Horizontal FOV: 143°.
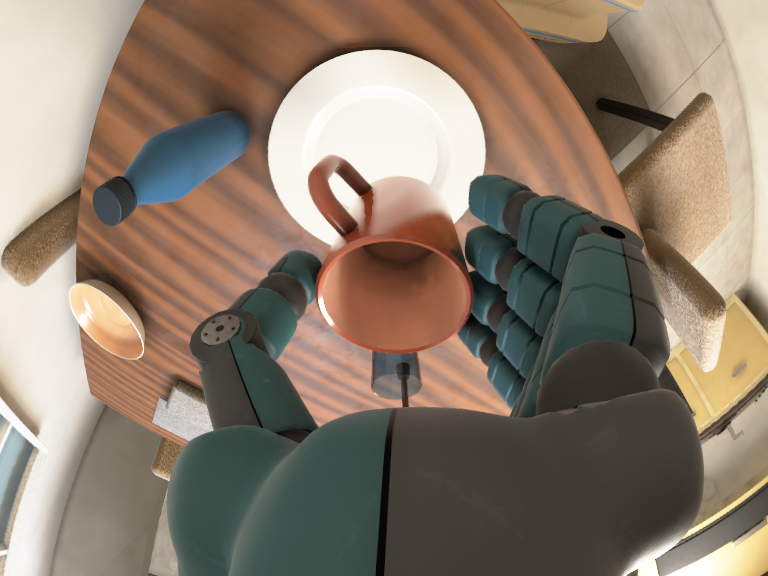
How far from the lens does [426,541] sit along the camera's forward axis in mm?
20

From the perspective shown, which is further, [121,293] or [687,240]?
[687,240]

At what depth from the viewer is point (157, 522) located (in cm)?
95.2

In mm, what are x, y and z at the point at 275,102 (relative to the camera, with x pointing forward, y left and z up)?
(299, 127, 218)

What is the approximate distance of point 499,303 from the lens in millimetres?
150

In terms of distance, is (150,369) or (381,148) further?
(150,369)

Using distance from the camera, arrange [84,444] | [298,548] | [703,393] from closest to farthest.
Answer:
[298,548] → [84,444] → [703,393]

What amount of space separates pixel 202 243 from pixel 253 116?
0.213 metres

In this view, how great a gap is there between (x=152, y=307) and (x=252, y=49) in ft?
1.653

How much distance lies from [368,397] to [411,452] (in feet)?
2.238

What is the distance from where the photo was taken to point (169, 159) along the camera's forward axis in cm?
18.7

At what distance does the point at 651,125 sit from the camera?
0.629 metres

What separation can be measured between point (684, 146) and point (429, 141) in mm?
854

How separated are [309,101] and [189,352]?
57.1cm

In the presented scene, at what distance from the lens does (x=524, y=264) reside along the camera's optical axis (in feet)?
0.397

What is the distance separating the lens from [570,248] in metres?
0.091

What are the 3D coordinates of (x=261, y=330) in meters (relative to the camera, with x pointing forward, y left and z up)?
(0.122, 0.052, -0.018)

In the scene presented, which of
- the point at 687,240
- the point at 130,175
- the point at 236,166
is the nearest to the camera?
the point at 130,175

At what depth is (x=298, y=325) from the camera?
1.711ft

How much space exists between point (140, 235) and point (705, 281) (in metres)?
1.188

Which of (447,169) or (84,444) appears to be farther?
(84,444)

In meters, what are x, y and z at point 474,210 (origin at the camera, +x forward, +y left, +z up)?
(0.142, -0.044, 0.038)

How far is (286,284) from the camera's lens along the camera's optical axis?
0.145 meters
